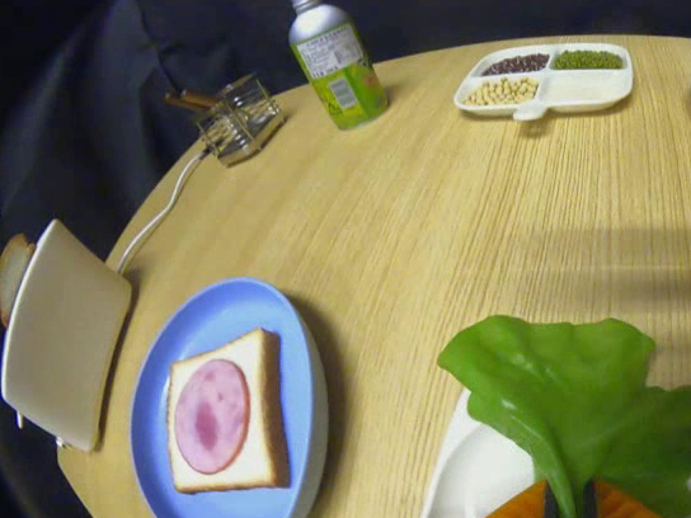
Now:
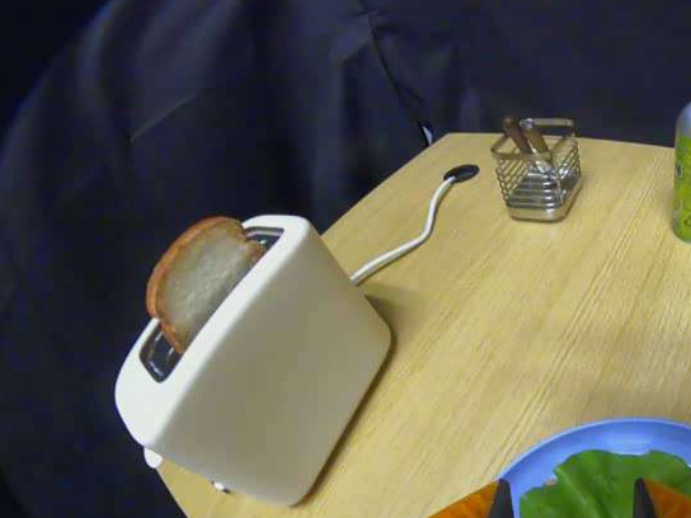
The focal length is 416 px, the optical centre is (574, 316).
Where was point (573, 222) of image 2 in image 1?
[266, 151]
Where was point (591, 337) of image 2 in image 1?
[240, 236]
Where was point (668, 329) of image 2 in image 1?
[295, 207]
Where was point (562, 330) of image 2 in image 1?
[224, 239]
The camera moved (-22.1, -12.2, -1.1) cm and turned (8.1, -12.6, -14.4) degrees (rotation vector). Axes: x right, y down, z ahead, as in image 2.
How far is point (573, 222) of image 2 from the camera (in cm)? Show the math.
In image 1: (266, 151)
Lens distortion: too large to triangulate
Depth by eye: about 47.1 cm
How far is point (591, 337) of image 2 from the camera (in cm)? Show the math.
In image 1: (240, 236)
Lens distortion: too large to triangulate
Depth by eye: about 35.8 cm
